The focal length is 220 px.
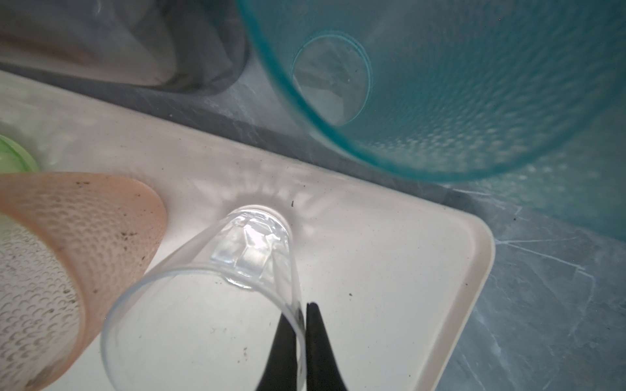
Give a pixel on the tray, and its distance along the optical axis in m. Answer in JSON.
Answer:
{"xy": [390, 270], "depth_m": 0.172}

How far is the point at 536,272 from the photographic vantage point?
0.190 m

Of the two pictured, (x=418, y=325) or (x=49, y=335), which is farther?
(x=418, y=325)

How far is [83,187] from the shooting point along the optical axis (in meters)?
0.092

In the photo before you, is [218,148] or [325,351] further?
[218,148]

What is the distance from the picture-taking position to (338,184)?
0.154m

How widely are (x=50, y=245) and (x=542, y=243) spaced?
0.304 meters

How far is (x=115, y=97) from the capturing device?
0.433 ft

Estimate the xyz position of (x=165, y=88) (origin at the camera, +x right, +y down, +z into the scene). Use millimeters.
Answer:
(-85, -57, 134)

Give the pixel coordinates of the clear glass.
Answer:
[250,243]

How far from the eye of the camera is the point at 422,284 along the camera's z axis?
17.7cm

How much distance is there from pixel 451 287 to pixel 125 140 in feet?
0.843

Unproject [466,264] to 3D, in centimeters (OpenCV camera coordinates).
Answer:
(12.9, 5.7, 17.5)

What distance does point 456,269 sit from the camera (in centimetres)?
17.7

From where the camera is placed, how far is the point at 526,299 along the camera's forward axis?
7.68 inches

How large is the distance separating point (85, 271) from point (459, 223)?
211mm

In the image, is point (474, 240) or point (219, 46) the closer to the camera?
point (219, 46)

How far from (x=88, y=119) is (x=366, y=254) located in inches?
7.81

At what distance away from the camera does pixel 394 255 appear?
0.556 ft
